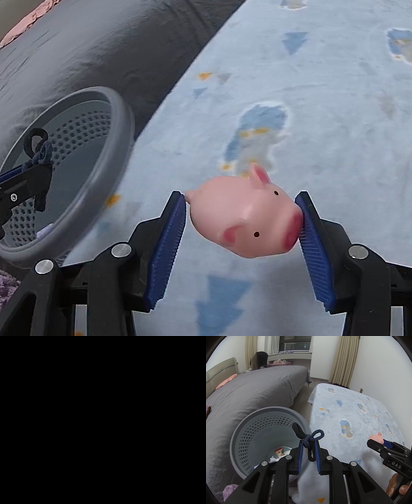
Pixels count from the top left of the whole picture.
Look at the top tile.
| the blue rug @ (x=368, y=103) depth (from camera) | 8.2 inches |
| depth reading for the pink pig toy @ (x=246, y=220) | 3.8 inches |
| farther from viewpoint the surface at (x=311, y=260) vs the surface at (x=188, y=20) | the surface at (x=188, y=20) |
